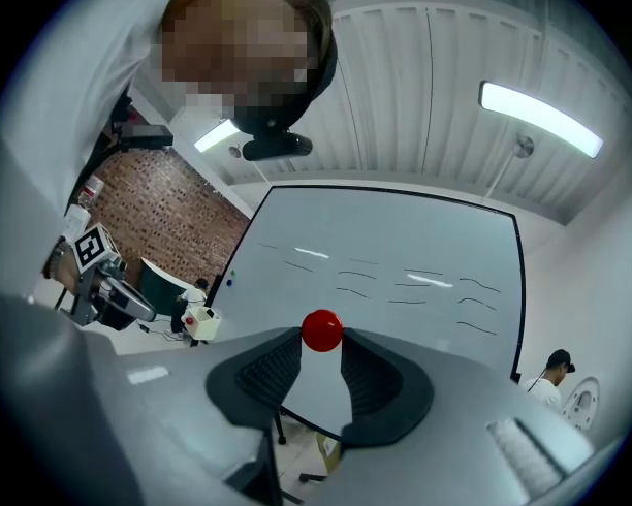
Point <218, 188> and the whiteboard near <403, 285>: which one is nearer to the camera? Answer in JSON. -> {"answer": "whiteboard near <403, 285>"}
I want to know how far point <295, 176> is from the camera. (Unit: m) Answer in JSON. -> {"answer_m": 2.30}
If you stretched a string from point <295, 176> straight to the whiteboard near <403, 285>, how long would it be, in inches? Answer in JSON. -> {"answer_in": 93}
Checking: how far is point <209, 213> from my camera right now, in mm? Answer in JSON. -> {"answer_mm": 2852}
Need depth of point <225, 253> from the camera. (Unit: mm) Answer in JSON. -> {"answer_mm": 3344}
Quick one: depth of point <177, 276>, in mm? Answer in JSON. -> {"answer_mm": 2485}
